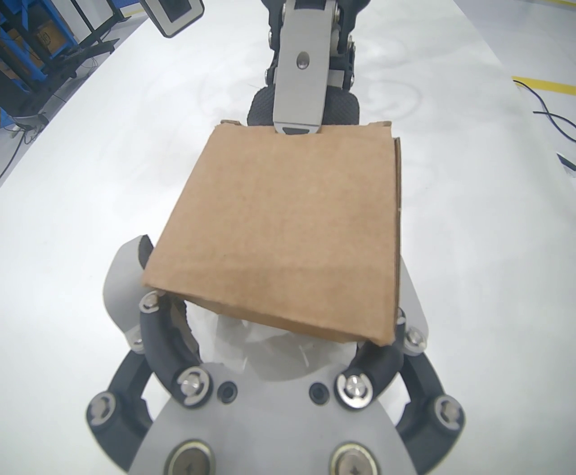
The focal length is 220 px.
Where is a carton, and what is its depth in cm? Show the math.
Location: (289, 216)
Edge pixels: (169, 216), (399, 235)
Span in the image = sqrt((399 - 169)^2 + (235 - 216)^2) = 231 px
Real span: about 8.7 cm
Distance from the camera = focal length * real span / span in the image = 220 * 8.7 / 231 = 8.3 cm
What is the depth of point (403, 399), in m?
0.111
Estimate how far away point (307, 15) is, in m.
0.090
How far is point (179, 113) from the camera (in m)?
0.243
